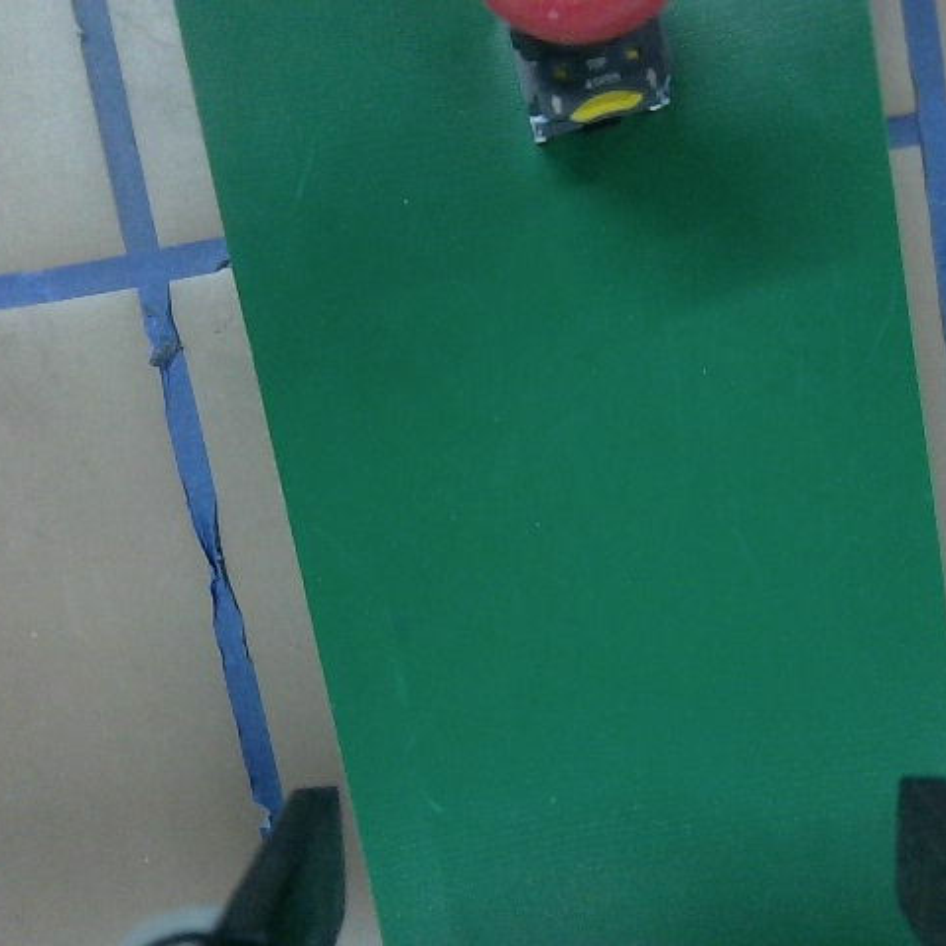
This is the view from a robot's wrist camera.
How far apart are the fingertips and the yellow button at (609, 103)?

Something like 5.4 in.

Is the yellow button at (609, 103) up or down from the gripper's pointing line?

The gripper should go up.

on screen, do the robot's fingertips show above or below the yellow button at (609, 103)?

The robot's fingertips appear below the yellow button at (609, 103) in the picture.

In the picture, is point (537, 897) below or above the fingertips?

In the picture, point (537, 897) is below the fingertips.

